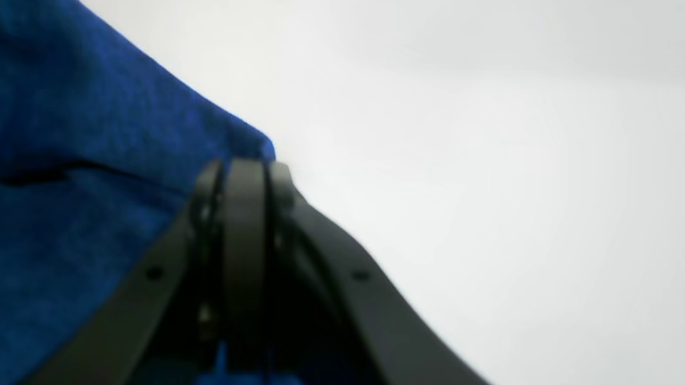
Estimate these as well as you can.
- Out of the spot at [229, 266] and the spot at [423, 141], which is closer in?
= spot at [229, 266]
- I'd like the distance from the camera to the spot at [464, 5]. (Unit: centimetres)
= 16.8
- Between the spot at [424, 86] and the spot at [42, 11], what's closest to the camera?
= spot at [42, 11]
